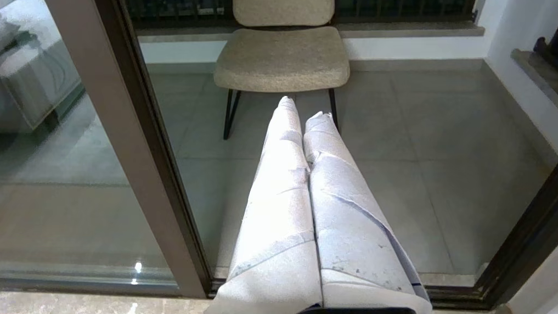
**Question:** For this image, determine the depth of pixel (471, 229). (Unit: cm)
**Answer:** 137.4 centimeters.

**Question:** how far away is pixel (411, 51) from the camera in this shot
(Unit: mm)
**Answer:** 2085 millimeters.

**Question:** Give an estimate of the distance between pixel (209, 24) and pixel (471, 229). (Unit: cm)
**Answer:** 172.0 centimeters.

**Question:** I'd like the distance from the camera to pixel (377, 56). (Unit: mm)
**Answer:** 2129 millimeters.

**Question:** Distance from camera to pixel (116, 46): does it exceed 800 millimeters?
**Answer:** No.

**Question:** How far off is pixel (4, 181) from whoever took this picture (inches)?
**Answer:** 34.3 inches.

